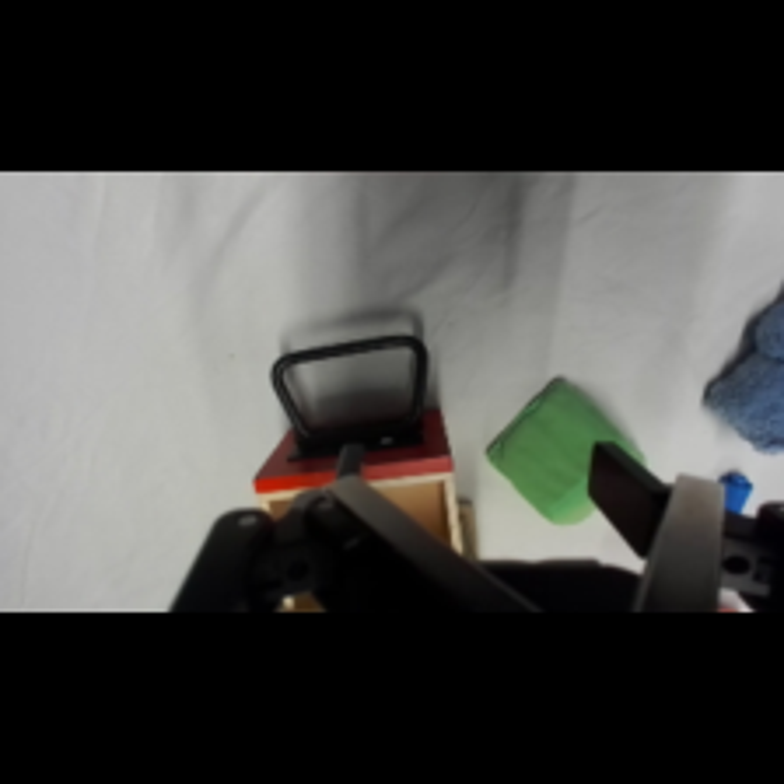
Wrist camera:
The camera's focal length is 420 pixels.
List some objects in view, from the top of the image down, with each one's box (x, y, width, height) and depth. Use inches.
- blue cloth: [707, 304, 77, 151], 11.3 in
- green cloth block: [486, 378, 158, 147], 12.2 in
- small blue object: [721, 472, 31, 42], 13.2 in

